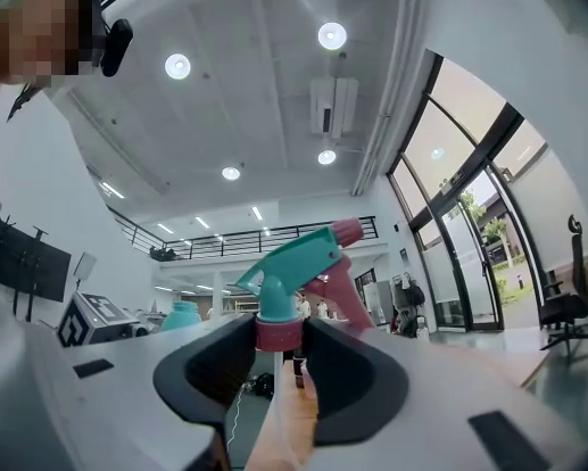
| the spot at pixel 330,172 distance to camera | 5.20 meters |
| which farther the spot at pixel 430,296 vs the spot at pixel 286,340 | the spot at pixel 430,296 |
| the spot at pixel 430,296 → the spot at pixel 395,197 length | 2.61 meters |
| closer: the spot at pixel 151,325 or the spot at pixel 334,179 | the spot at pixel 151,325 |
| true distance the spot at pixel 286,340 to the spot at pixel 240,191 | 5.18 meters |
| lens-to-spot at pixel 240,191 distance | 4.84 meters |
